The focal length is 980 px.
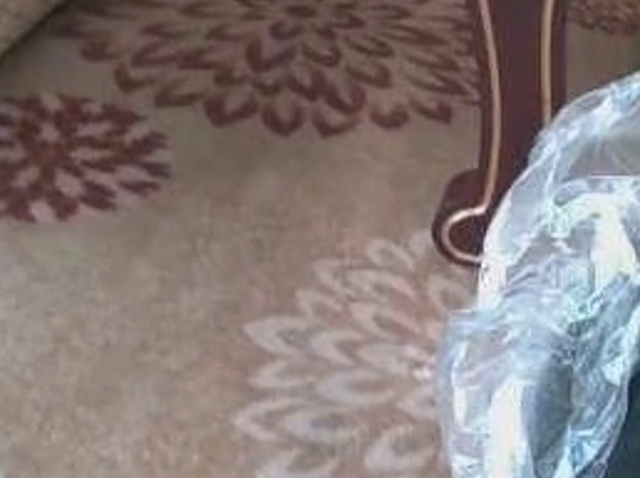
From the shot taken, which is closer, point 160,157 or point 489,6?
point 489,6

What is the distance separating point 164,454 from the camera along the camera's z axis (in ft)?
2.218

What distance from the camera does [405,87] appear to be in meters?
1.126

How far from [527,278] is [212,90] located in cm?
92.8

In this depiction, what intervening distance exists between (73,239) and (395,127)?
1.195ft

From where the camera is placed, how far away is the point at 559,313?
0.572ft

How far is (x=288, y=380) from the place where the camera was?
741mm

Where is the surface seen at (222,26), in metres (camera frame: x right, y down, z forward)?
(-0.111, -0.250, 1.208)

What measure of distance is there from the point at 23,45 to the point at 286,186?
0.365 meters

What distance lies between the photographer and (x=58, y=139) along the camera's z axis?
0.980 metres

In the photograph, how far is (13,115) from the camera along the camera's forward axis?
1.009 metres

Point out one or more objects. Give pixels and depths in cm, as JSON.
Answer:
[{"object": "table leg", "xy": [489, 11], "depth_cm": 73.8}]

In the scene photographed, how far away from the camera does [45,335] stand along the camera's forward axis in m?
0.763

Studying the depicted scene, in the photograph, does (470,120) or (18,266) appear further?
(470,120)

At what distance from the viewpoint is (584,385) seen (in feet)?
0.553

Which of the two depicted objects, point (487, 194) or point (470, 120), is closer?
point (487, 194)

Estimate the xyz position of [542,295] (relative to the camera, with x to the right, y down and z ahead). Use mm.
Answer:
(41, 11, 179)

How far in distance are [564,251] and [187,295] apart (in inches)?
25.44
